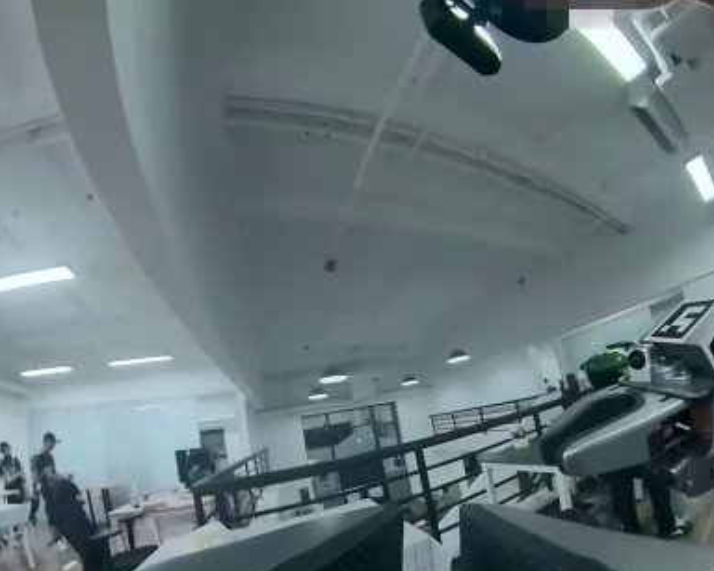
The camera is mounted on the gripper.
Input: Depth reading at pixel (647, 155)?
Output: I'd estimate 216 centimeters.
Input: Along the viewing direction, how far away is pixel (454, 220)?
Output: 347 centimeters.
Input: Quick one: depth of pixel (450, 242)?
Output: Maybe 384 centimeters.
